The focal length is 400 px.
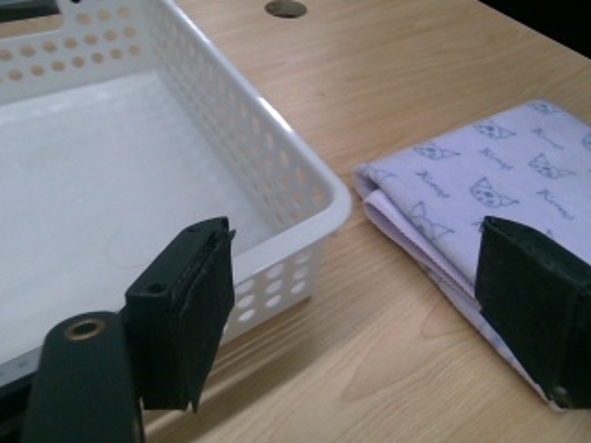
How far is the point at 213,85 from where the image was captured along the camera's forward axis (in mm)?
253

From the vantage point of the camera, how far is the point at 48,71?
1.061 feet

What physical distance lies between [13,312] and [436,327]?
0.229 meters

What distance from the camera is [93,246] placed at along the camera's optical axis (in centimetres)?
24.8

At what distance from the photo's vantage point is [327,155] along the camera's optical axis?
30.8cm

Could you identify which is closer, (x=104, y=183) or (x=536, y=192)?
(x=536, y=192)

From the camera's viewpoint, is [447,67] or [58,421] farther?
[447,67]

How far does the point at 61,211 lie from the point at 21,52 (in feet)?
0.455

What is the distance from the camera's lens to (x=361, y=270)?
0.243m

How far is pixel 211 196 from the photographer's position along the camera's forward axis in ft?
0.910

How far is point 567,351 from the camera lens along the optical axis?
6.8 cm

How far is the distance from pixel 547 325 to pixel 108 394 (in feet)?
0.243

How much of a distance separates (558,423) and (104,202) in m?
0.290

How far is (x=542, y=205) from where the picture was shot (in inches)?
9.72

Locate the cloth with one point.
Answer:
(549,185)

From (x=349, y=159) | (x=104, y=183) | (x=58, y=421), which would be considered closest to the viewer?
(x=58, y=421)

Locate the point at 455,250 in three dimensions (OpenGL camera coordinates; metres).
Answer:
(0.089, -0.016, -0.218)

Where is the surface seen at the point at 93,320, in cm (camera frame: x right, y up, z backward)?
(-3.4, -1.7, -6.9)
